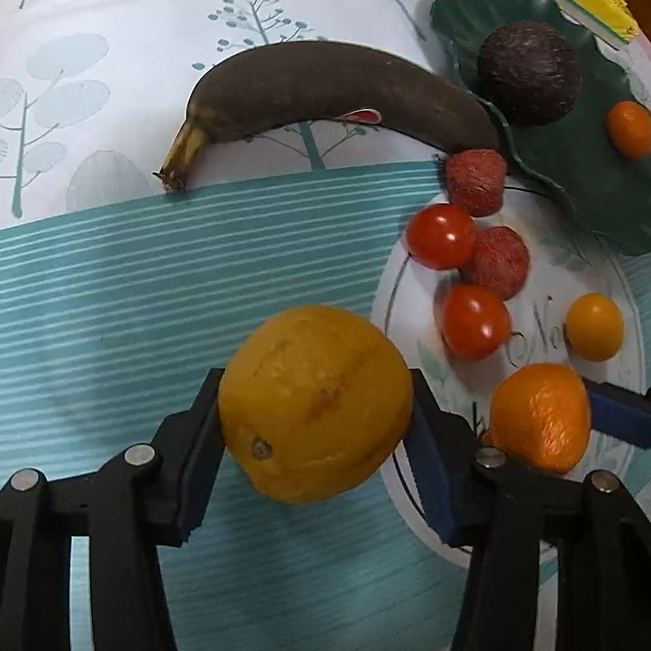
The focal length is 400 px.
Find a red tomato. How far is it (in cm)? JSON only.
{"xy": [440, 234], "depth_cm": 14.6}
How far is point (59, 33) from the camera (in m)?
0.15
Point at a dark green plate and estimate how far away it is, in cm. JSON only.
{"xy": [619, 198], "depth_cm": 21.4}
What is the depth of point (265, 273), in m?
0.15
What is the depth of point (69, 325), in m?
0.12
